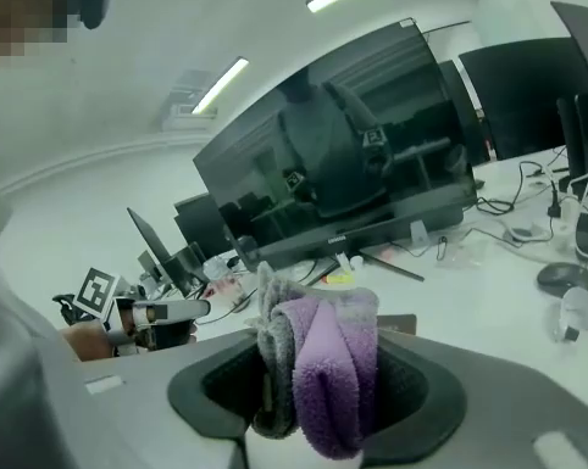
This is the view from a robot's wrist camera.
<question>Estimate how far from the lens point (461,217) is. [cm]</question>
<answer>Estimated at 35.9 centimeters.</answer>
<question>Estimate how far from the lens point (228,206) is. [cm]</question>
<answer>Estimated at 52.3 centimeters.</answer>
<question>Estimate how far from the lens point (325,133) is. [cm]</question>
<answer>Estimated at 33.0 centimeters.</answer>
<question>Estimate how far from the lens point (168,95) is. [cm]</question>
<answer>Estimated at 244.0 centimeters.</answer>
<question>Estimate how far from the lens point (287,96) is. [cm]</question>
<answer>Estimated at 32.7 centimeters.</answer>
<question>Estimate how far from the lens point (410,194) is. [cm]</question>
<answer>Estimated at 30.9 centimeters.</answer>
